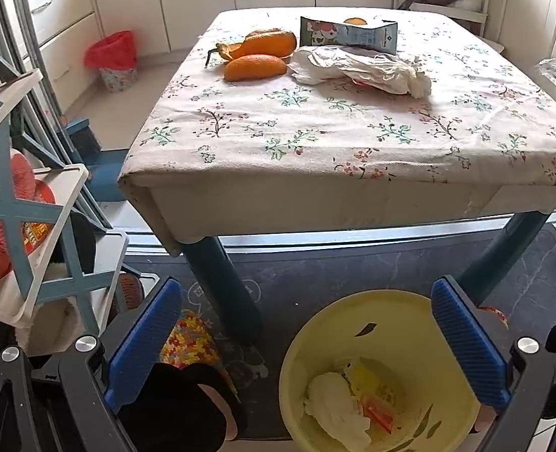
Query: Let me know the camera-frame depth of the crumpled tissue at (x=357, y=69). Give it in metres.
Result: About 0.274 metres from the camera.
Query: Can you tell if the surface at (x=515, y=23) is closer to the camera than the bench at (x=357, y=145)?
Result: No
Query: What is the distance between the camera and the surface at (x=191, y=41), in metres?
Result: Depth: 1.313 metres.
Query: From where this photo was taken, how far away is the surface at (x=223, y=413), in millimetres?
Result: That's 380 millimetres.
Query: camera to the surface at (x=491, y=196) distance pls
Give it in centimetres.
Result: Roughly 22.9 centimetres from the viewpoint.
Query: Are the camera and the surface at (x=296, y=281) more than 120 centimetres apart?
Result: No
